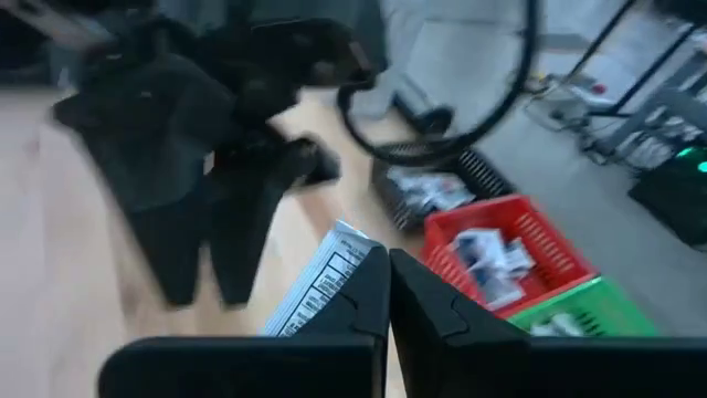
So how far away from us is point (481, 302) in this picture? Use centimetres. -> About 30.5 centimetres from the camera.
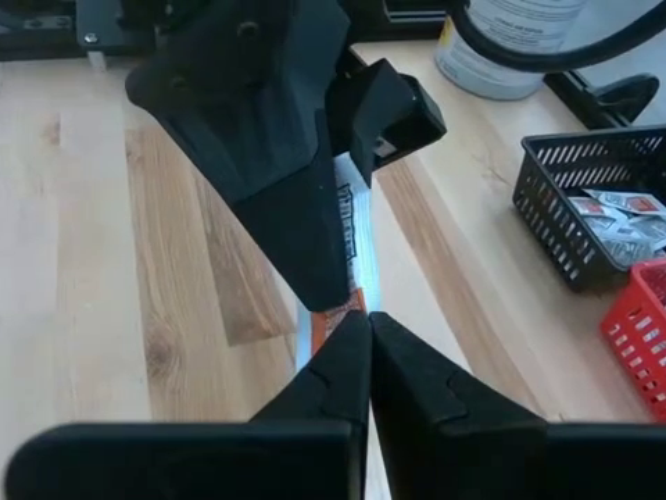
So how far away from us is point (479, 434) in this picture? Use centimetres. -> About 4.8 centimetres from the camera.
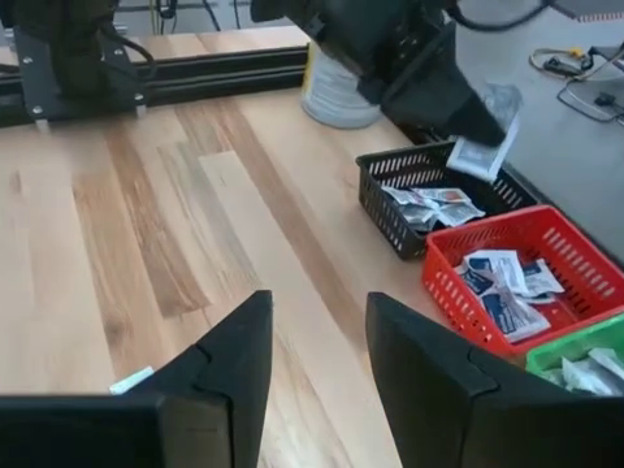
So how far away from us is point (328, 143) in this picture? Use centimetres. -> About 52.3 centimetres from the camera.
